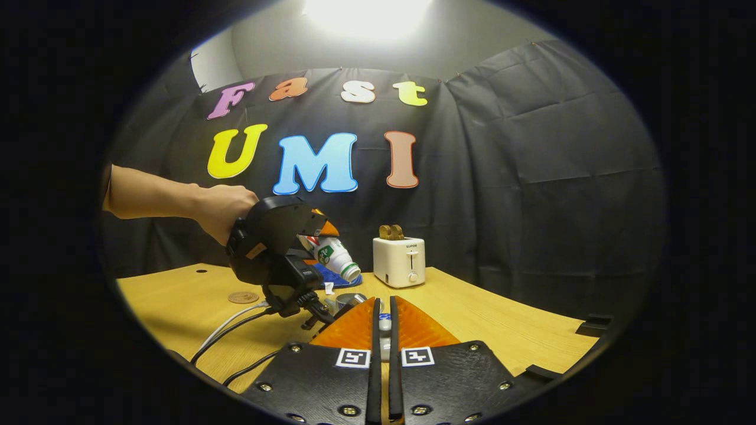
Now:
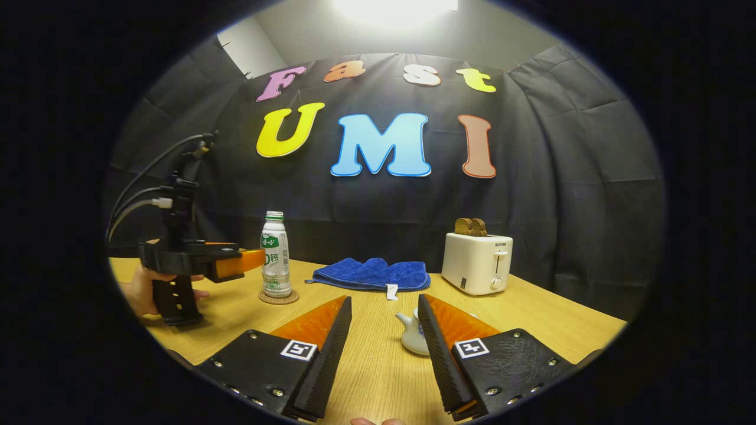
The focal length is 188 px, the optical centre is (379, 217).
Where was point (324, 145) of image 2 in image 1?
[267, 165]
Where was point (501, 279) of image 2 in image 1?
[417, 274]
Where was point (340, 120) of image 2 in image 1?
[280, 142]
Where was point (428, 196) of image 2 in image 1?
[357, 207]
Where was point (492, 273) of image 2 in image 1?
[408, 269]
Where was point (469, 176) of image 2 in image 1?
[392, 187]
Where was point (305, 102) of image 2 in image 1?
[250, 123]
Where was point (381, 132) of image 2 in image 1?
[316, 153]
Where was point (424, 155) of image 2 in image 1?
[352, 172]
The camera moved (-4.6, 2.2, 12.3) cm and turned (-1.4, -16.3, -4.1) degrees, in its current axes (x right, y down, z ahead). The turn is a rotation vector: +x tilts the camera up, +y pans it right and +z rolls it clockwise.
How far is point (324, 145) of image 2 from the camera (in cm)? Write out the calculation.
In image 1: (267, 165)
Lens distortion: too large to triangulate
Depth ≈ 68.8 cm
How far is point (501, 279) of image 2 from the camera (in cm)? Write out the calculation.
In image 1: (417, 274)
Lens distortion: too large to triangulate
Depth ≈ 36.4 cm
